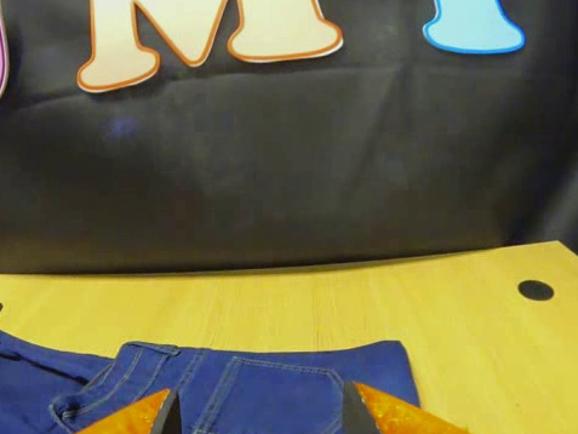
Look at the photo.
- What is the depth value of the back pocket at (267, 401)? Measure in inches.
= 12.4
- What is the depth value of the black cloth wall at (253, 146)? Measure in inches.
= 21.5
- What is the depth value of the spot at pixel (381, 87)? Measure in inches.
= 20.3
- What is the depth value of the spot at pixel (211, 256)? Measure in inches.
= 24.7
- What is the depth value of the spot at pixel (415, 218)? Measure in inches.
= 23.6
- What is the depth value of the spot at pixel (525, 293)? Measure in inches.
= 18.6
